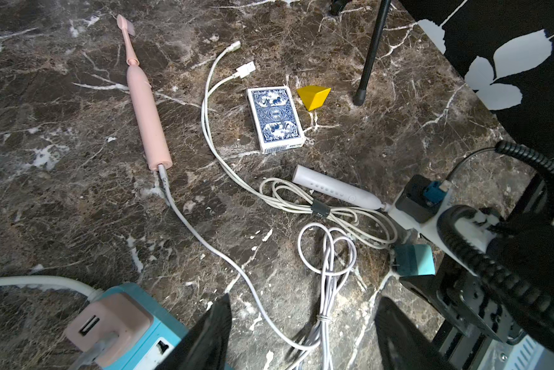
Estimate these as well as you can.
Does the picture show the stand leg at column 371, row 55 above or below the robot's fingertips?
above
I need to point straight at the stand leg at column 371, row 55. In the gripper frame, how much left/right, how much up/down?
right by 4.4 in and up by 4.2 in
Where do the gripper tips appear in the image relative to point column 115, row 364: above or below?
above
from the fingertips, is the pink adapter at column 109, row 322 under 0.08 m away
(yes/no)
no
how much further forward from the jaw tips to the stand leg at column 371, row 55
12.5 in
